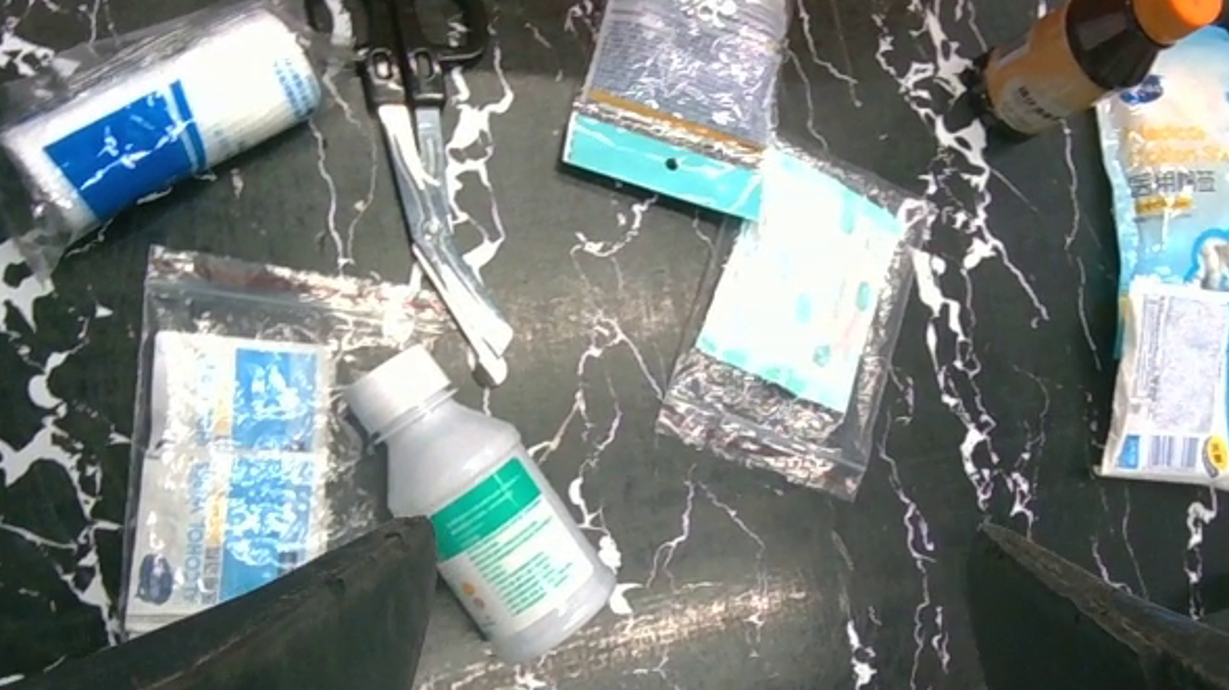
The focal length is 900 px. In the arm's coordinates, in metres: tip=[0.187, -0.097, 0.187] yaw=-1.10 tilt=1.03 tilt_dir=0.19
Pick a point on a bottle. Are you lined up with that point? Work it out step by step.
Bottle: pixel (528, 576)
Going straight down, the gripper lands at: (517, 527)
Gap right in the image ≈ 0.004 m
Gap up in the image ≈ -0.014 m
Image right, in the arm's axes = (cos(yaw), sin(yaw)) = (cos(-1.10), sin(-1.10)) = (0.454, -0.891)
Image up, in the arm's axes = (-sin(yaw), cos(yaw)) = (0.891, 0.454)
Move = gap right · image right + gap up · image up = 0.004 · (0.454, -0.891) + (-0.014) · (0.891, 0.454) = (-0.011, -0.010) m
Goal = tip + move = (0.187, -0.097) + (-0.011, -0.010) = (0.176, -0.107) m
Length of the move = √((-0.011)² + (-0.010)²) = 0.015 m
Lined up (within 0.02 m)? 0.015 < 0.02, so yes
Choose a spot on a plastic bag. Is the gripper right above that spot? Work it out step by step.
Plastic bag: pixel (146, 103)
Going straight down, the gripper lands at: (517, 527)
Gap right in the image ≈ -0.103 m
Gap up in the image ≈ 0.119 m
Image right, in the arm's axes = (cos(yaw), sin(yaw)) = (cos(-1.10), sin(-1.10)) = (0.454, -0.891)
Image up, in the arm's axes = (-sin(yaw), cos(yaw)) = (0.891, 0.454)
Move = gap right · image right + gap up · image up = -0.103 · (0.454, -0.891) + 0.119 · (0.891, 0.454) = (0.059, 0.146) m
Goal = tip + move = (0.187, -0.097) + (0.059, 0.146) = (0.246, 0.049) m
Length of the move = √(0.059² + 0.146²) = 0.157 m
Lined up (within 0.02 m)? 0.157 ≥ 0.02, so no
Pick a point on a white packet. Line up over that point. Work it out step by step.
White packet: pixel (1221, 347)
Going straight down, the gripper lands at: (517, 527)
Gap right in the image ≈ 0.328 m
Gap up in the image ≈ 0.081 m
Image right, in the arm's axes = (cos(yaw), sin(yaw)) = (cos(-1.10), sin(-1.10)) = (0.454, -0.891)
Image up, in the arm's axes = (-sin(yaw), cos(yaw)) = (0.891, 0.454)
Move = gap right · image right + gap up · image up = 0.328 · (0.454, -0.891) + 0.081 · (0.891, 0.454) = (0.221, -0.255) m
Goal = tip + move = (0.187, -0.097) + (0.221, -0.255) = (0.408, -0.352) m
Length of the move = √(0.221² + (-0.255)²) = 0.337 m
Already lined up (within 0.02 m)? 0.337 ≥ 0.02, so no
